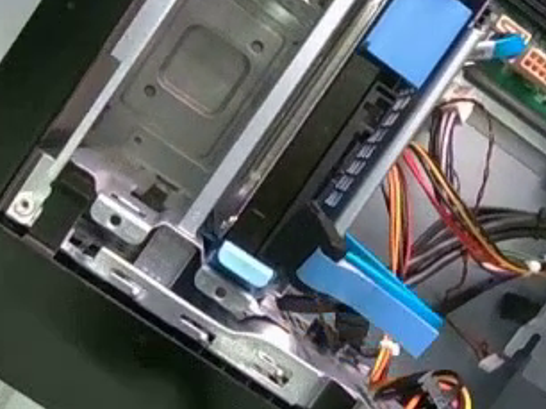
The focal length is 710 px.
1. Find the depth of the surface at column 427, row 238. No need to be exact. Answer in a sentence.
The camera depth at the surface at column 427, row 238 is 32 centimetres.
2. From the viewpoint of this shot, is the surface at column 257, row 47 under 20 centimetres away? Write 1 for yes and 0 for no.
0
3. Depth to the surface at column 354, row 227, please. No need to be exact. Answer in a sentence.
From the viewpoint of this photo, the surface at column 354, row 227 is 36 centimetres away.
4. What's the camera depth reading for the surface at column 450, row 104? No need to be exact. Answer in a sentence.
The distance from the camera to the surface at column 450, row 104 is 34 centimetres.
